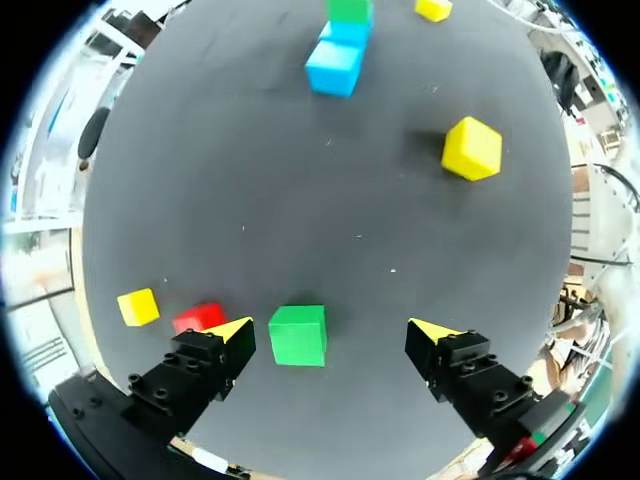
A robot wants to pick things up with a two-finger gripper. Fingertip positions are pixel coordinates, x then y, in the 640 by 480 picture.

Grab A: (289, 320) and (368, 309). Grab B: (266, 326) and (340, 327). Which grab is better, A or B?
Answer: B

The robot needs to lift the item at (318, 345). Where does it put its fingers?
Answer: [[266, 329], [341, 326]]

